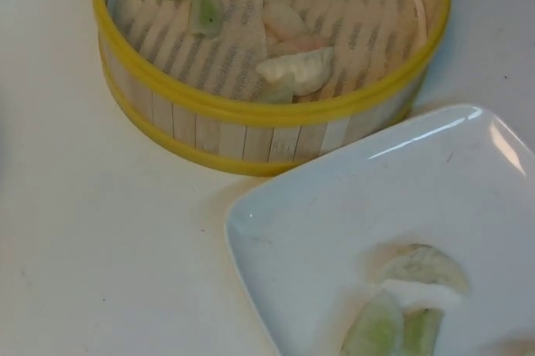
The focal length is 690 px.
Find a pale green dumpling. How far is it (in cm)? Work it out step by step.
Position in the image: (372, 341)
Edge pixels: (352, 324), (400, 343)
Apparent span = √((400 − 352)² + (343 − 324)²) = 52 px
Physical span ≈ 3.2 cm
Distance = focal length × physical span ÷ apparent span = 690 × 3.2 ÷ 52 = 42.5 cm
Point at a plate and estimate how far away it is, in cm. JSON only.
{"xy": [441, 183], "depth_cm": 50.2}
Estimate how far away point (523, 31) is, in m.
0.581
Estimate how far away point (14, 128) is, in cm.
51.9
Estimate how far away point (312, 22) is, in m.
0.536
